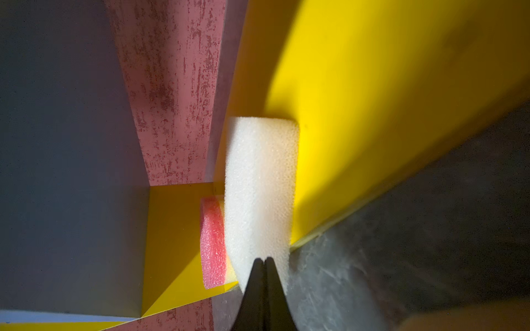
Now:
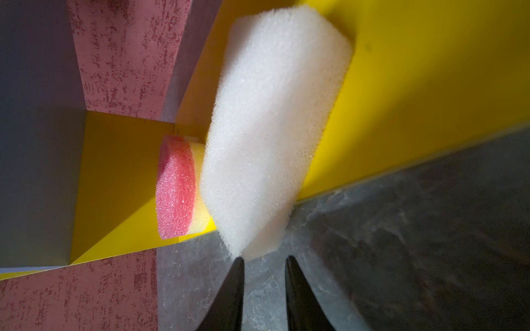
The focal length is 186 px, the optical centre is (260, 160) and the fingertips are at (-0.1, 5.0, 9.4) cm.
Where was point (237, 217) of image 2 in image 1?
[246, 266]
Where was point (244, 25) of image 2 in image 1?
[232, 123]
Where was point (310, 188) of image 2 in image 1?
[298, 233]
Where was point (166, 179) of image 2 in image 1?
[203, 235]
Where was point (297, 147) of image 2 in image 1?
[274, 205]
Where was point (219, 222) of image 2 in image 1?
[236, 270]
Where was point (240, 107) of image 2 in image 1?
[236, 179]
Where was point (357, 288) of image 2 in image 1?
[349, 325]
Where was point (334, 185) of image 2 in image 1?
[311, 229]
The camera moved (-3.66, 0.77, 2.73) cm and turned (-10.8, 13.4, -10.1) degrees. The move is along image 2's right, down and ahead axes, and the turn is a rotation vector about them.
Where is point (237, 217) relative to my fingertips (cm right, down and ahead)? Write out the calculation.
Match in image 1: (246, 266)
Lens distortion: small
Corrected for the turn = (246, 266) rotated by (10.8, -13.4, 10.1) degrees = (189, 220)
Parallax in x = 189 − 237 = -48 px
Pixels from centre = 189 − 260 = -71 px
Depth = (focal length × move right − pixels from centre × move ahead) ÷ parallax = (186 × (-3.66) − (-71) × 2.73) ÷ (-48) = (-680.76 − (-193.83)) ÷ (-48) = -486.93 ÷ (-48) = 10.1 cm
Right of the camera ≈ -1.2 cm
Down from the camera ≈ 2.9 cm
From the fingertips = (right, down, depth) − fingertips = (-1.2, 2.9, 10.1) − (-0.1, 5.0, 9.4) = (-1.1, -2.1, 0.7) cm
Is that point where the fingertips would close? no
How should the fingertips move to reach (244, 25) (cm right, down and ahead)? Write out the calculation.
Match in image 1: (232, 123)
Lens distortion: small
Corrected for the turn = (232, 123) rotated by (10.8, -13.4, 10.1) degrees = (193, 72)
Parallax in x = 193 − 244 = -51 px
Pixels from centre = 193 − 260 = -67 px
Depth = (focal length × move right − pixels from centre × move ahead) ÷ parallax = (186 × (-3.66) − (-67) × 2.73) ÷ (-51) = (-680.76 − (-182.91)) ÷ (-51) = -497.85 ÷ (-51) = 9.8 cm
Right of the camera ≈ -0.8 cm
Down from the camera ≈ -6.7 cm
From the fingertips = (right, down, depth) − fingertips = (-0.8, -6.7, 9.8) − (-0.1, 5.0, 9.4) = (-0.7, -11.7, 0.4) cm
Is that point where the fingertips would close? no
